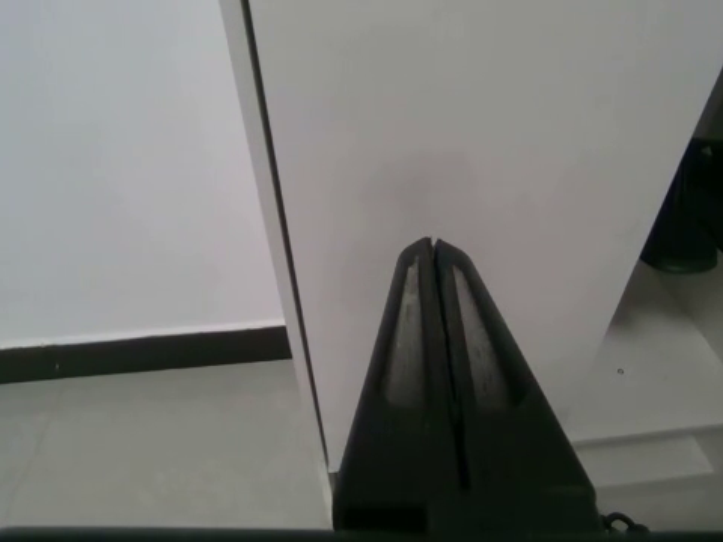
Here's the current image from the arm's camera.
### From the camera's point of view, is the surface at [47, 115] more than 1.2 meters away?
no

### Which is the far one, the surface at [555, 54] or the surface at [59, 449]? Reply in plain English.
Of the surface at [555, 54] and the surface at [59, 449], the more remote from the camera is the surface at [59, 449].

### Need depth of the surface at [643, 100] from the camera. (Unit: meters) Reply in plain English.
Measured from the camera, the surface at [643, 100] is 0.266 meters away.

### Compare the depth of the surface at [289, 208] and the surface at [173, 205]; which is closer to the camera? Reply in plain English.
Depth-wise, of the surface at [289, 208] and the surface at [173, 205], the nearer is the surface at [289, 208].

